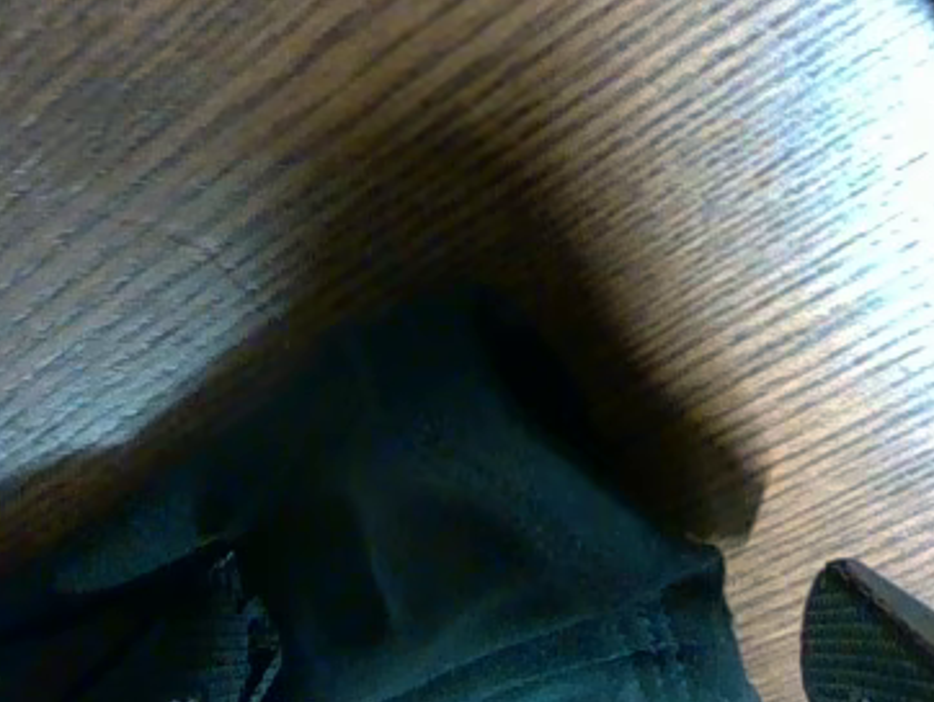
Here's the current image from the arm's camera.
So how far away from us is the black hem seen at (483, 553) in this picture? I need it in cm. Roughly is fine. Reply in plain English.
I'd estimate 9cm.
